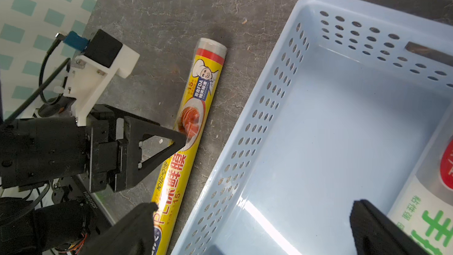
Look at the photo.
How far would the fingers have to move in a straight line to touch the blue basket at [360, 80] in centimeters?
=> 20.0 cm
